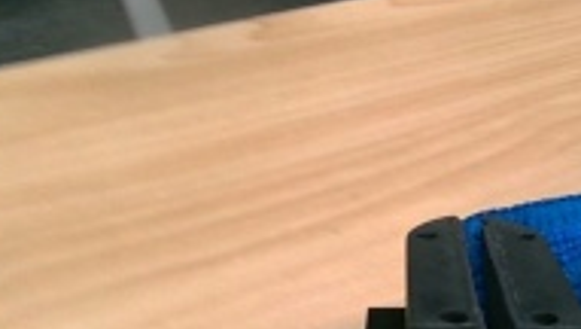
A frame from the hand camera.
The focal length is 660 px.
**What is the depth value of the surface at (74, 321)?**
21 centimetres

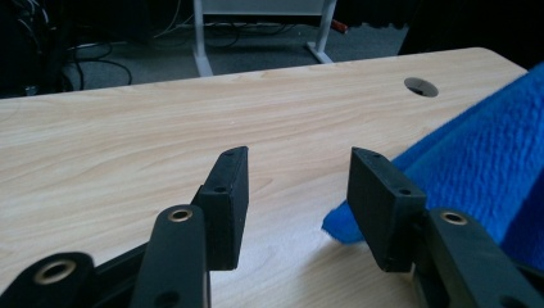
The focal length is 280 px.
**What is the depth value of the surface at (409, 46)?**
134 centimetres

